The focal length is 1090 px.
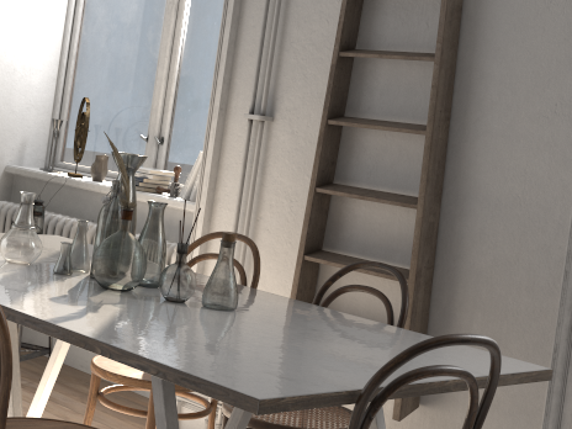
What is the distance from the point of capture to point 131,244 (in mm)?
3097

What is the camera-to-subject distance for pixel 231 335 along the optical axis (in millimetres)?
2672

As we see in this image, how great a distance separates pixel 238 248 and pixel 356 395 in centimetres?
224

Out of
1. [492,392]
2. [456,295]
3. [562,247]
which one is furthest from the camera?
[456,295]

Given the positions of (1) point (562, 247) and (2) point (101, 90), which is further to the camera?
(2) point (101, 90)

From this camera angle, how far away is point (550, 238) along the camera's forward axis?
3534 millimetres

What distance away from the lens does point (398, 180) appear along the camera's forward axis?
395 cm

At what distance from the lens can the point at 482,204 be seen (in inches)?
146

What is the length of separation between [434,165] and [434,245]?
0.28 meters

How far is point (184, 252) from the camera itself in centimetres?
307

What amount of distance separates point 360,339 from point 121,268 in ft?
2.30

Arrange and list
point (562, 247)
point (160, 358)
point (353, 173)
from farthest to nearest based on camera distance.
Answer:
point (353, 173), point (562, 247), point (160, 358)

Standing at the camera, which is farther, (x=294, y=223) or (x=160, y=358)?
(x=294, y=223)

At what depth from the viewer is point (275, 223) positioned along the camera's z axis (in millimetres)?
4348

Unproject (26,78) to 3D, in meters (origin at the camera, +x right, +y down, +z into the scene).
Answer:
(-1.44, -0.76, 6.02)

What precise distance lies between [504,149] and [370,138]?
0.57 m

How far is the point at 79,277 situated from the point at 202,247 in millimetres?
1340

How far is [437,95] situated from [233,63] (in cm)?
113

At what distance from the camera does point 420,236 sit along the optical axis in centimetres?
374

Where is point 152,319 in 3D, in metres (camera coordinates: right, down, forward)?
(-0.33, 0.26, 2.74)

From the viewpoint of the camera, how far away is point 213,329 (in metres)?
2.72

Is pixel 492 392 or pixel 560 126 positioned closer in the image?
pixel 492 392

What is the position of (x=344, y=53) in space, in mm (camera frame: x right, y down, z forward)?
(217, -595, 4016)
